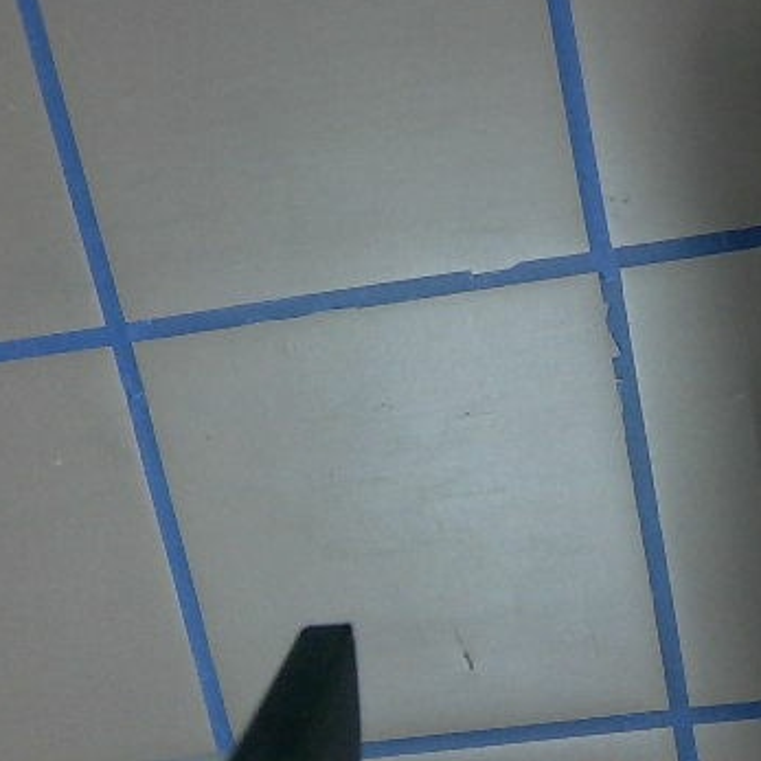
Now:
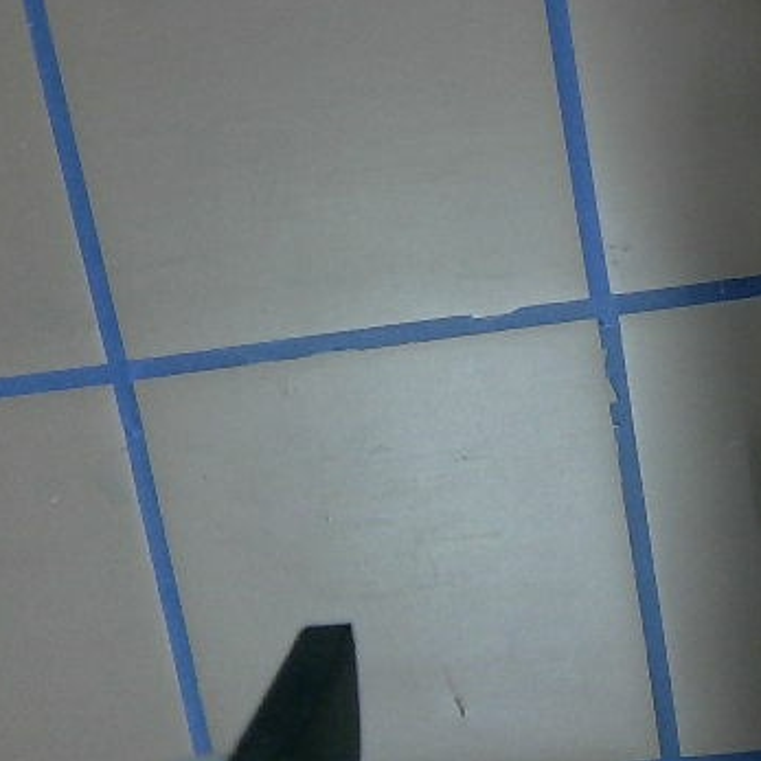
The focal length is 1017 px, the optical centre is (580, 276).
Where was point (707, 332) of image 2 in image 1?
[709, 284]
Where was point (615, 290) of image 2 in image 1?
[615, 243]
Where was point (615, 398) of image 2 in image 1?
[617, 352]
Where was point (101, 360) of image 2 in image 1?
[100, 323]
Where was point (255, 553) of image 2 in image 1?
[260, 512]
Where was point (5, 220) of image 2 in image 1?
out of view
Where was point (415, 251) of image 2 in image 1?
[412, 206]
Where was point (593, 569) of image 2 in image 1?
[598, 523]
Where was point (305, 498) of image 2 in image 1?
[309, 457]
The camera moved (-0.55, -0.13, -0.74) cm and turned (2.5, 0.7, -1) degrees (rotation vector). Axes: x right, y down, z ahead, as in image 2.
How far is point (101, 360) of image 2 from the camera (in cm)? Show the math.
Same point in image 1: (100, 323)
Lens distortion: small
With the camera's turn undone = (100, 323) rotated by (-2.5, -0.7, 1) degrees = (82, 359)
Shift in x = 82 − 101 = -19 px
Pixels from centre = 82 − 580 = -498 px
Depth = (focal length × move right − pixels from centre × move ahead) / shift = (1017 × (-0.55) − (-498) × (-0.74)) / (-19) = (-559.35 − 368.52) / (-19) = -927.87 / (-19) = 48.8 cm
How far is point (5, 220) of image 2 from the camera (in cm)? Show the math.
Same point in image 1: out of view, so can't triangulate
Estimated depth ≈ 48.7 cm
